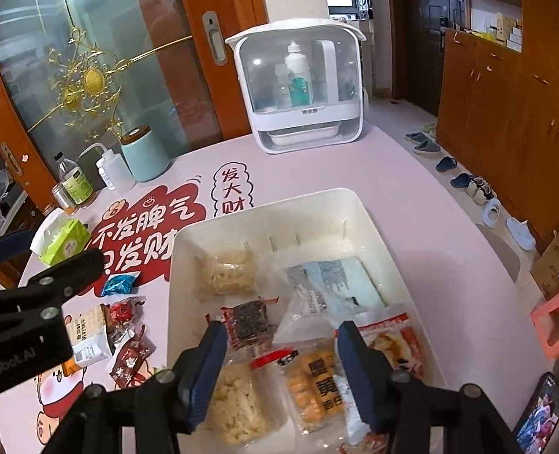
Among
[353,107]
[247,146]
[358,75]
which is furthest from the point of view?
[247,146]

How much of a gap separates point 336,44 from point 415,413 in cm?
57.3

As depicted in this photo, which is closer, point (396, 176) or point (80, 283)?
point (80, 283)

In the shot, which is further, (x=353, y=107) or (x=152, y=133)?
(x=152, y=133)

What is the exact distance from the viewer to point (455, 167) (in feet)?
5.361

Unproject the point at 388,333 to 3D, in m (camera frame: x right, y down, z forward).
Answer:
(0.088, 0.083, 0.180)

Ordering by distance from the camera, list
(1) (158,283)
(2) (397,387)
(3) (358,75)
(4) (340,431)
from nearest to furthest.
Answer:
1. (2) (397,387)
2. (4) (340,431)
3. (1) (158,283)
4. (3) (358,75)

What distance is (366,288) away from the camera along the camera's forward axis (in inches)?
11.17

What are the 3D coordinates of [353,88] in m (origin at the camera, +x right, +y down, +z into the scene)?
(0.154, -0.301, 0.482)

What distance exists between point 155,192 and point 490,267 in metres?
0.710

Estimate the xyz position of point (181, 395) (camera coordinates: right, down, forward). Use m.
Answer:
(-0.033, 0.054, 0.066)

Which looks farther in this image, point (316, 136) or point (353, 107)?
point (316, 136)

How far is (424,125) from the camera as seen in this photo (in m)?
2.157

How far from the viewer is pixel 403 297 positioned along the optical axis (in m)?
0.224

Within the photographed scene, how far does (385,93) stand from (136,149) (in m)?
3.180

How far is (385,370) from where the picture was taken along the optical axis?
0.249 ft

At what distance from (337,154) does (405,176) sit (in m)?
0.162

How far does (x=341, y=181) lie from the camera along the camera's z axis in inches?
19.21

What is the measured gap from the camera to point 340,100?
49.7 cm

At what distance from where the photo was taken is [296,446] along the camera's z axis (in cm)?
19.7

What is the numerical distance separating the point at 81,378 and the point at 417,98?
3.446 meters

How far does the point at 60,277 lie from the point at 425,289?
1.236ft

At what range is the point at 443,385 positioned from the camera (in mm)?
149
